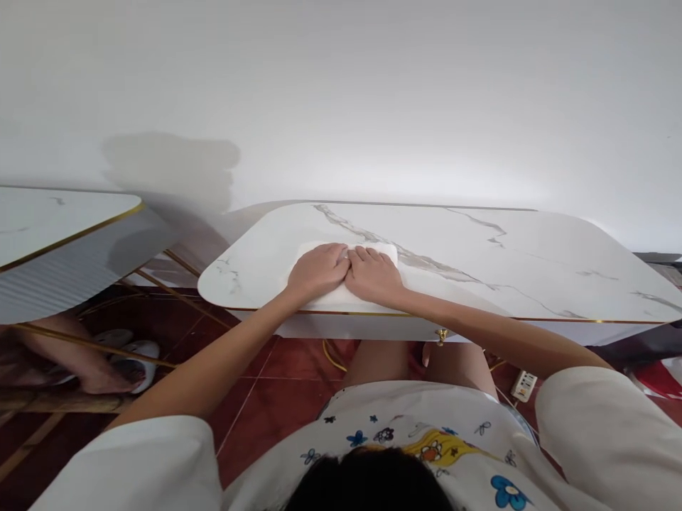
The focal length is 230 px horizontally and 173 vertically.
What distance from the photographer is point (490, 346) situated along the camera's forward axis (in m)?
0.226

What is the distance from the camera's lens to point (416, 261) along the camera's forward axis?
0.407 m

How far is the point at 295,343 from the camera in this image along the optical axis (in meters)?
1.263

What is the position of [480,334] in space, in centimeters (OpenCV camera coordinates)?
(15.7, 12.1, 22.7)

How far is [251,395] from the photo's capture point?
3.618 ft

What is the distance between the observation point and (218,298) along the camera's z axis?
1.334ft

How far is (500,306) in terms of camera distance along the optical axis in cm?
29.8

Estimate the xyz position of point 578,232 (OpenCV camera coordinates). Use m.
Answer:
(0.582, -0.078, 0.433)

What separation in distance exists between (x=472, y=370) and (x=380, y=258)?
0.378 m

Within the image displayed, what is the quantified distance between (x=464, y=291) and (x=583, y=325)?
0.252 metres

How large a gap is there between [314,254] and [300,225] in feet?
0.636

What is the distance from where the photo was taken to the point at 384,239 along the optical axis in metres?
0.481

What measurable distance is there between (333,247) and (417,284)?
166mm

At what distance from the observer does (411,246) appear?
1.476ft

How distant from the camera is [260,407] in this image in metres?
1.037

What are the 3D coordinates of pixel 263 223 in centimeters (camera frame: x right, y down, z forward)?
(-16.7, -9.8, 59.0)
